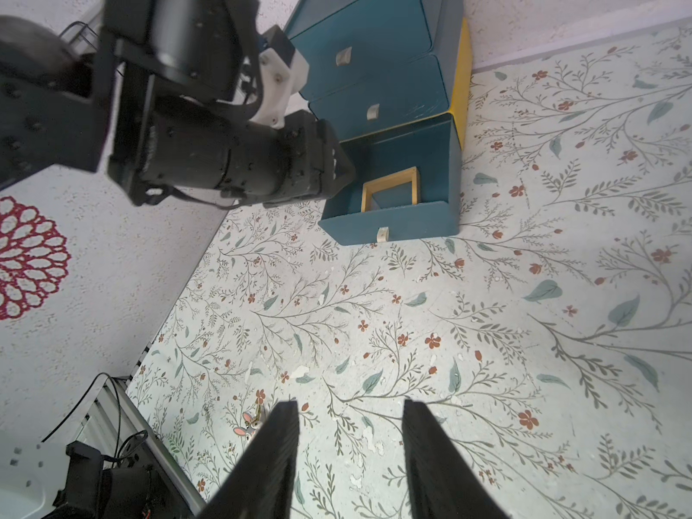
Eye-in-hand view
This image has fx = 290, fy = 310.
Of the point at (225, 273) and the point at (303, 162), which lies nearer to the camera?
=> That would be the point at (303, 162).
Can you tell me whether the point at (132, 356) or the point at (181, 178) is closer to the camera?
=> Going with the point at (181, 178).
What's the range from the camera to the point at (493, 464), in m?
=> Maybe 0.256 m.
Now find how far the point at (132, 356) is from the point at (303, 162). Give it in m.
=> Somewhere around 0.698 m.
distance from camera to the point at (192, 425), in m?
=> About 0.459 m from the camera.
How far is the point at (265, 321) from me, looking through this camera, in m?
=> Its depth is about 0.479 m.
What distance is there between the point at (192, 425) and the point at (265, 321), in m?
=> Close to 0.183 m.
